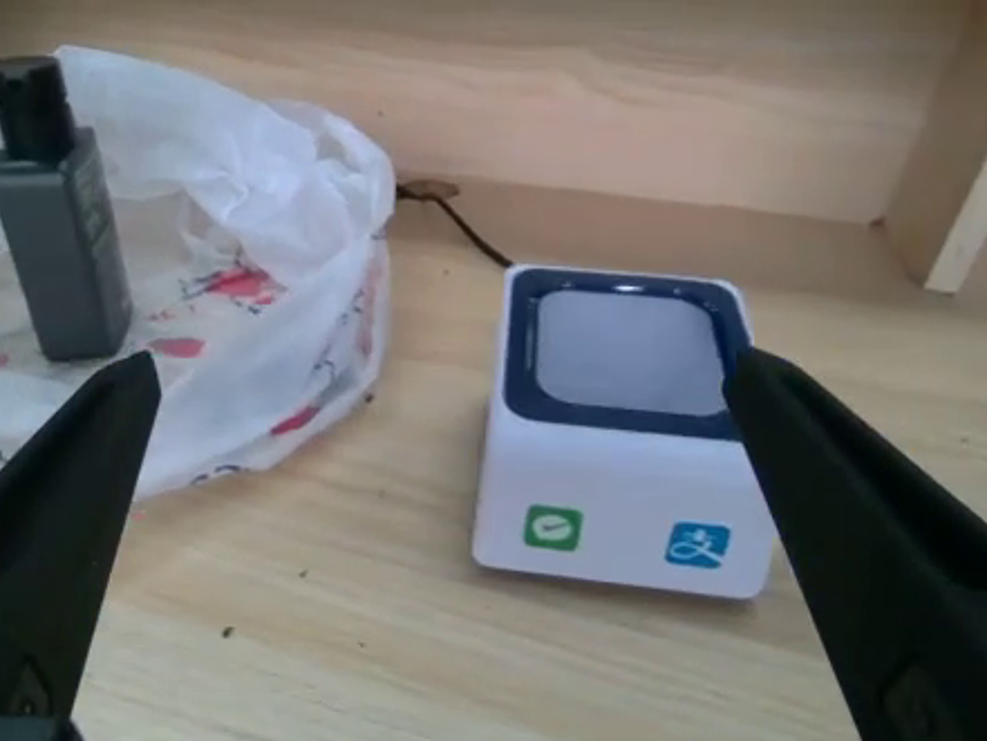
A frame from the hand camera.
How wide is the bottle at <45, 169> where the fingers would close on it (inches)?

Approximately 2.1 in.

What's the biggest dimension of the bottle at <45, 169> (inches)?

Approximately 5.4 in.

